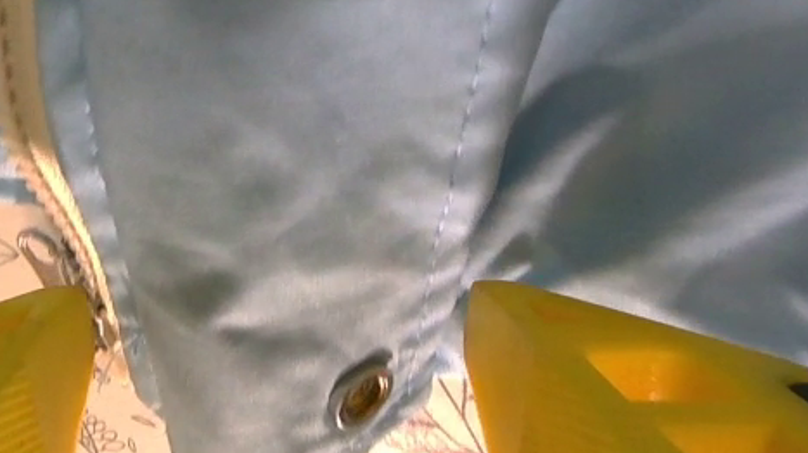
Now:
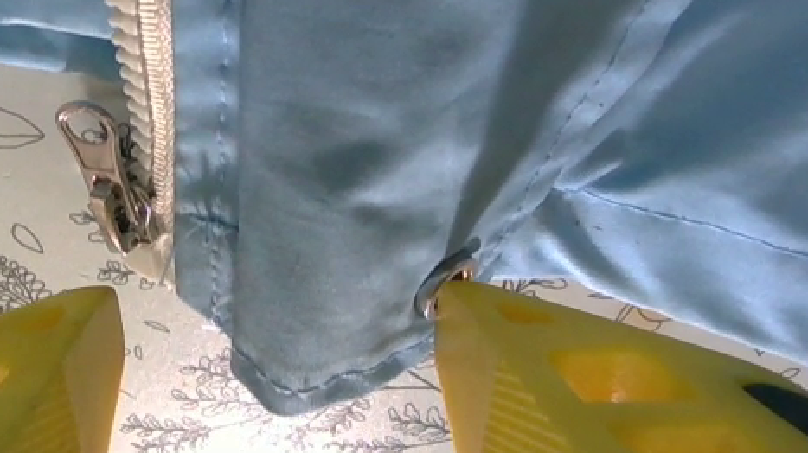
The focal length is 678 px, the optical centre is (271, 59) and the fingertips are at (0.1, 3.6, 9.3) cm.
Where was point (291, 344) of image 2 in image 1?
out of view
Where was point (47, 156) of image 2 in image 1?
[20, 273]
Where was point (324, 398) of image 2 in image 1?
out of view
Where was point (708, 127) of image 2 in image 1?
[601, 230]
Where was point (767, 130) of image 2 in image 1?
[658, 232]
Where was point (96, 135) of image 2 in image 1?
[47, 258]
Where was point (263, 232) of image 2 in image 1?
[159, 349]
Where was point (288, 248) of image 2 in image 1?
[177, 365]
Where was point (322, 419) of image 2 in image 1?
out of view
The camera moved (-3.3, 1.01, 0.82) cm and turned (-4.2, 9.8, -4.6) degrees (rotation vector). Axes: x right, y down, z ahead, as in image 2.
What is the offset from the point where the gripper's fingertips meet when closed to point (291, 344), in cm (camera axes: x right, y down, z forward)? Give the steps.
In image 1: out of view, so can't triangulate
Estimated depth ≈ 9.0 cm
Right of the camera = (x − centre x) × depth ÷ focal length = (291 − 271) × 9.0 ÷ 678 = 0.3 cm
Down from the camera = (y − centre y) × depth ÷ focal length = (344 − 59) × 9.0 ÷ 678 = 3.8 cm
From the fingertips = (right, down, depth) − fingertips = (0.3, 3.8, 9.0) − (0.1, 3.6, 9.3) = (0.2, 0.2, -0.3) cm
Would the fingertips close on that exact spot? yes
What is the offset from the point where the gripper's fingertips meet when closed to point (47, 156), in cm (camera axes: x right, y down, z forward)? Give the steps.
In image 1: (20, 273)
Lens distortion: small
With the camera's turn undone = (20, 273) rotated by (4.2, -9.8, 4.6) degrees = (-131, 208)
Disparity in x = -131 − 47 = -178 px
Pixels from centre = -131 − 271 = -402 px
Depth = (focal length × move right − pixels from centre × move ahead) ÷ disparity = (678 × (-3.3) − (-402) × 0.82) ÷ (-178) = (-2237.4 − (-329.64)) ÷ (-178) = -1907.76 ÷ (-178) = 10.7 cm
Right of the camera = (x − centre x) × depth ÷ focal length = (47 − 271) × 10.7 ÷ 678 = -3.5 cm
Down from the camera = (y − centre y) × depth ÷ focal length = (156 − 59) × 10.7 ÷ 678 = 1.5 cm
From the fingertips = (right, down, depth) − fingertips = (-3.5, 1.5, 10.7) − (0.1, 3.6, 9.3) = (-3.6, -2.1, 1.4) cm
Would the fingertips close on that exact spot? no
